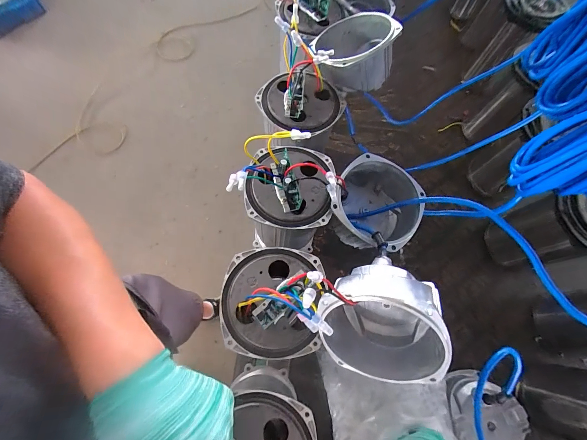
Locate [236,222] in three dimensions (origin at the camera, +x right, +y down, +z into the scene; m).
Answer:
(-0.295, 0.014, 1.413)

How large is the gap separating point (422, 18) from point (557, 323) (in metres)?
0.967

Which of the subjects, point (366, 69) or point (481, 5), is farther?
point (481, 5)

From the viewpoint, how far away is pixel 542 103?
0.390 m

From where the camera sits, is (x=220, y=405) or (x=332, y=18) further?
(x=332, y=18)

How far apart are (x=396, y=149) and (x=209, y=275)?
993mm

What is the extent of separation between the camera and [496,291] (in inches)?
23.53

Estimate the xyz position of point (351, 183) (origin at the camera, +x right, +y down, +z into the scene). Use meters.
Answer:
(0.099, -0.062, 0.475)

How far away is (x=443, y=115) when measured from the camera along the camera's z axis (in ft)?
2.512

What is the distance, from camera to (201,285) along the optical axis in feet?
4.250

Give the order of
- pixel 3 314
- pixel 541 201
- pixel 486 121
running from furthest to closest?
pixel 486 121 → pixel 541 201 → pixel 3 314

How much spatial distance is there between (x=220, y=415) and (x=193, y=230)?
1322 mm

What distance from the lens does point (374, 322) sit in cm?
37.3

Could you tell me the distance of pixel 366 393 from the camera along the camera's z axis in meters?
0.472

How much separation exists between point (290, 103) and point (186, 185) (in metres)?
1.309

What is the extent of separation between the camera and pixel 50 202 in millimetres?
283

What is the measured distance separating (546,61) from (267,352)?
22.44 inches

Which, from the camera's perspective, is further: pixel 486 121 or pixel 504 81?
pixel 486 121

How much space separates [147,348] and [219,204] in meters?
1.254

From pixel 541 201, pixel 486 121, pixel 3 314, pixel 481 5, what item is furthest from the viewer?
pixel 481 5

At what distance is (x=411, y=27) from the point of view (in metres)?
0.945

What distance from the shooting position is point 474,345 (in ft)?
1.882

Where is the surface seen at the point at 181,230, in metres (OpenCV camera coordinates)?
(-0.606, 0.058, 1.487)
